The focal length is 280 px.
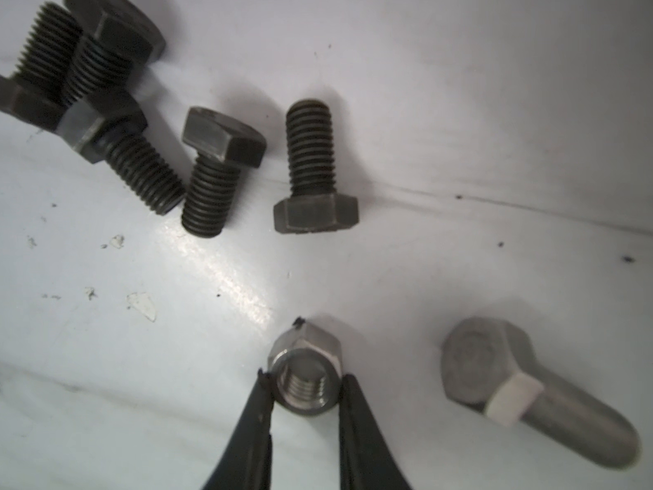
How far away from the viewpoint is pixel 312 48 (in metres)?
0.081

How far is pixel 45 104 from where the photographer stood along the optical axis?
74 mm

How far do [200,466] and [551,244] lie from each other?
148 millimetres

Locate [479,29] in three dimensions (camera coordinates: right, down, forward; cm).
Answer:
(4.2, -5.6, 7.8)

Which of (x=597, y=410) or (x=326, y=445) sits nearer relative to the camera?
(x=597, y=410)

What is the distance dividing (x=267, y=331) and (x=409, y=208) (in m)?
0.063

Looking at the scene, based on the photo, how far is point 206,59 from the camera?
0.273ft

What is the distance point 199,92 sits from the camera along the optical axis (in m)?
0.085

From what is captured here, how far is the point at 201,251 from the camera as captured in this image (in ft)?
0.315

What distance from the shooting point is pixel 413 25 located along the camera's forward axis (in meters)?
0.079

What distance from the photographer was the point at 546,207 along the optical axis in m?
0.086

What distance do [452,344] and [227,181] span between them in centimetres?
8.3

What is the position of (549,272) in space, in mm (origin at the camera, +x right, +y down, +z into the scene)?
(67, 8, 90)

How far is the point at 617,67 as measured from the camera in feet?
0.258

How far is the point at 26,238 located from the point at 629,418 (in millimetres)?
218

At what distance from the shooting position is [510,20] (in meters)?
0.078

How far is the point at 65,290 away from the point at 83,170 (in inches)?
1.81

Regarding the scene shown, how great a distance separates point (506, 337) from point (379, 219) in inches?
1.73

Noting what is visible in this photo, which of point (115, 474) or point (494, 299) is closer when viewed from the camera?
point (494, 299)

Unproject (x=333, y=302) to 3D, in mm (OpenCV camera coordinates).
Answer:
(2, 18, 96)
